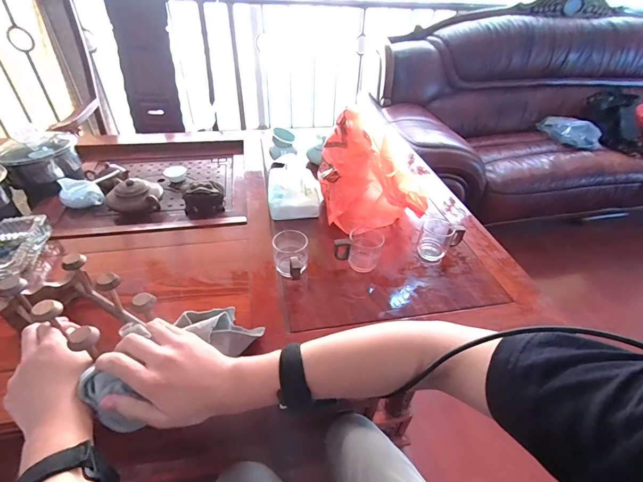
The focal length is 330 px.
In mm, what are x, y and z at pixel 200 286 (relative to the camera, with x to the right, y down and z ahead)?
(-203, 76, 559)

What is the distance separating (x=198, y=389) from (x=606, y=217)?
7.422ft

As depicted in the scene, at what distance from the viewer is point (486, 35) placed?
1.881 metres

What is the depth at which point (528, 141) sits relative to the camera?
5.907 ft

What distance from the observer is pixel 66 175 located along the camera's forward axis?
776mm

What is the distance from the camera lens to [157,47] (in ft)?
4.404

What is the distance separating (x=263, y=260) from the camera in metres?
0.614

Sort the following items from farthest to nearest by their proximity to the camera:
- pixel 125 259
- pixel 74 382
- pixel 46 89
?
pixel 46 89, pixel 125 259, pixel 74 382

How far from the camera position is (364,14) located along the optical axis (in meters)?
1.928

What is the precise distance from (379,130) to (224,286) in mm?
1474

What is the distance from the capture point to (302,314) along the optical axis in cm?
52.3

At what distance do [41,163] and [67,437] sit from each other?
2.247 ft

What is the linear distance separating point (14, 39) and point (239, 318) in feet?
6.273

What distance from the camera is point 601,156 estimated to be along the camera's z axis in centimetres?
163.3

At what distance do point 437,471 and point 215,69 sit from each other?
1970mm

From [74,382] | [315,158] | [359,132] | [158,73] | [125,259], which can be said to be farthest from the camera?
[158,73]

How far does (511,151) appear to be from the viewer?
173.3cm

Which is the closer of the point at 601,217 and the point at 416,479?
the point at 416,479

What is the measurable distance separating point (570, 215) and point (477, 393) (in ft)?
6.249

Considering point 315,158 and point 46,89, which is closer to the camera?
point 315,158

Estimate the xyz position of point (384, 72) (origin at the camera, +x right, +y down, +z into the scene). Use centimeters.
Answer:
(34.1, -91.0, 180.4)

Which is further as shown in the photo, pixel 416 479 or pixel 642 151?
pixel 642 151

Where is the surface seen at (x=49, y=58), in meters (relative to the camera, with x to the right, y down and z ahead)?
(-1.300, -0.872, 1.597)
